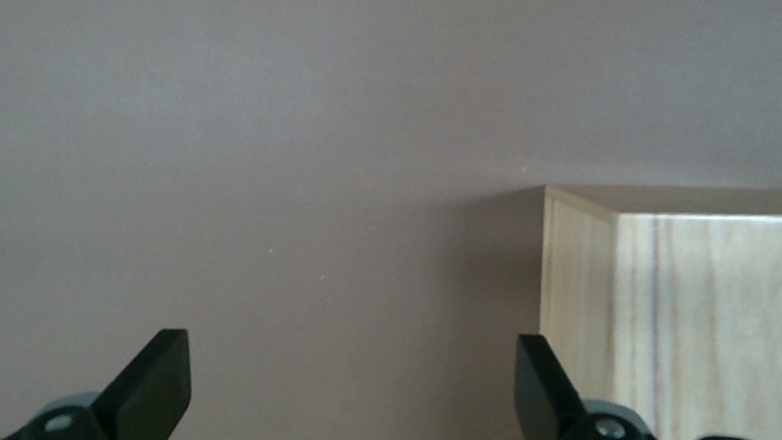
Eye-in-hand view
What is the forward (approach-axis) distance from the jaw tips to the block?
24.5 centimeters

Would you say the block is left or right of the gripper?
right

